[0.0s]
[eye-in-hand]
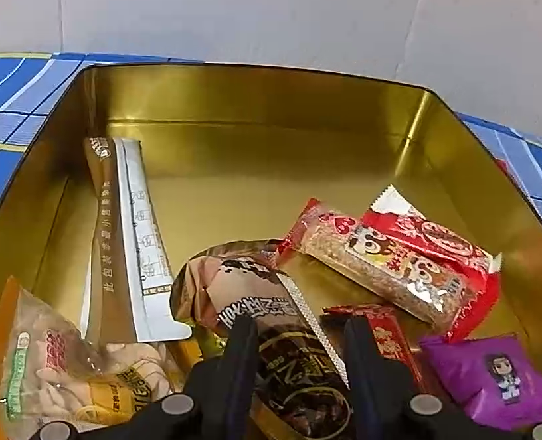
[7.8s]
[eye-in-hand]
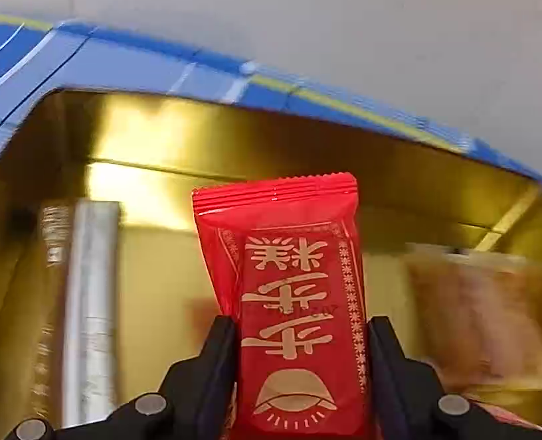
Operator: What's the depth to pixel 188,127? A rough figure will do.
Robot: 192 mm
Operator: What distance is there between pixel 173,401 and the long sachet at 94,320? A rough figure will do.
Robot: 82 mm
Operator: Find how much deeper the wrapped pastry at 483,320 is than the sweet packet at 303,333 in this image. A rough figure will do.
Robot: 67 mm
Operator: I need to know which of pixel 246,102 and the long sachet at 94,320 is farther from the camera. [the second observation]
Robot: pixel 246,102
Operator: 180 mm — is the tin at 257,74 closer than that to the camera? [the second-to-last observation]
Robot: no
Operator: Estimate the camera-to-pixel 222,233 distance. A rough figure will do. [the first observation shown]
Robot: 229 mm
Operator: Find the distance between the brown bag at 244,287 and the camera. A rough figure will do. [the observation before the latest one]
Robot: 158 mm
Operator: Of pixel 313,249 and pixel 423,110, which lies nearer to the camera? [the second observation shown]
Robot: pixel 313,249
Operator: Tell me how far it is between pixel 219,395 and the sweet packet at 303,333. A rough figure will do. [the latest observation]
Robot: 27 mm
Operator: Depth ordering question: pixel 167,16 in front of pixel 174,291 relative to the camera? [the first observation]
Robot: no
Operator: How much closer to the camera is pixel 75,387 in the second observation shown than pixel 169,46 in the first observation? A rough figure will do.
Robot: 282 mm
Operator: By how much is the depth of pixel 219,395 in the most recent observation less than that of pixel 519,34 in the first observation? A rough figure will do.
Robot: 279 mm
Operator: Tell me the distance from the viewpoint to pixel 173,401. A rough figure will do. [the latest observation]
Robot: 79 mm
